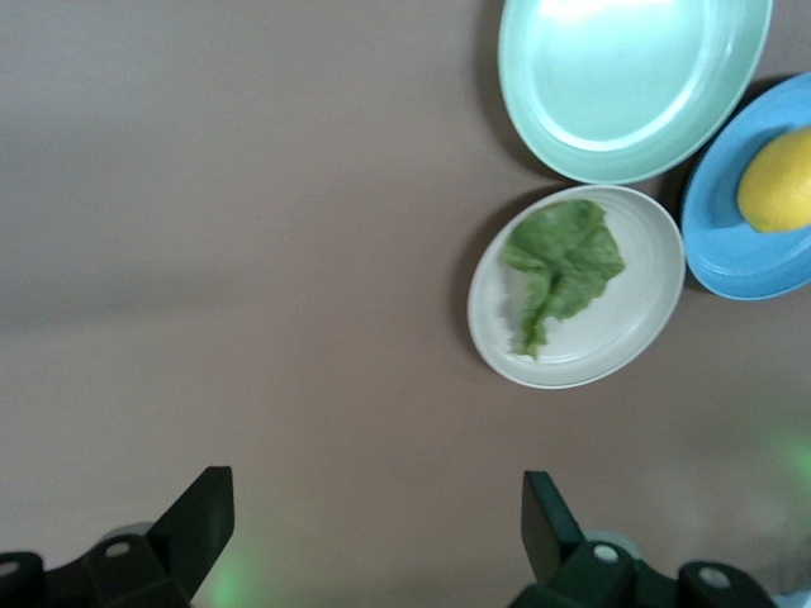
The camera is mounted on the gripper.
[INFO] required lateral move for the lettuce located at x=564, y=247: Right
[INFO] Up/down (gripper camera) from the gripper axis to the lemon located at x=776, y=183: Up
[INFO] the lemon located at x=776, y=183 side-to-side offset from the fingertips: 29.8 cm right
[INFO] fingers-to-lettuce located at x=564, y=247 vertical offset, gripper frame: 9.2 cm up
